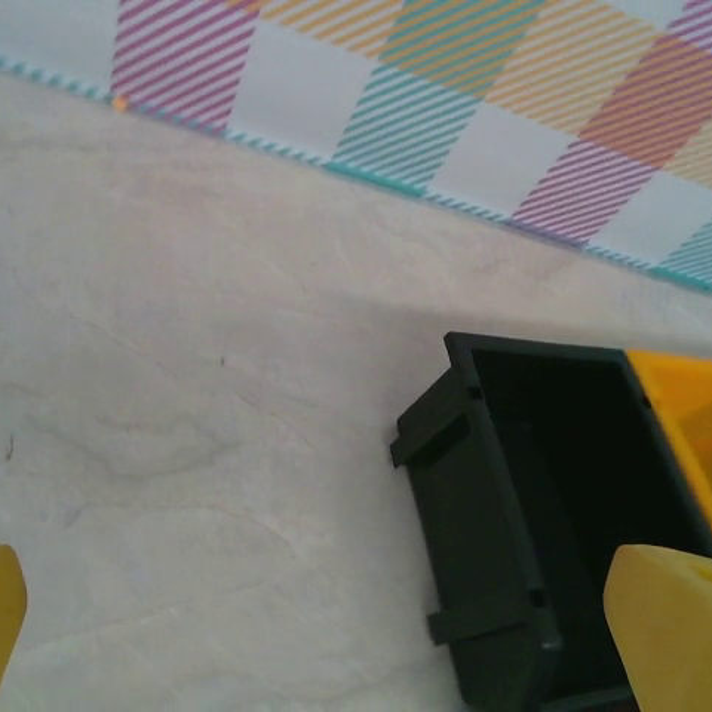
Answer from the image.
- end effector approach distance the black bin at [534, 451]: 23.3 centimetres
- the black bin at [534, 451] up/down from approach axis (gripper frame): 14.0 centimetres down
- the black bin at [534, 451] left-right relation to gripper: right
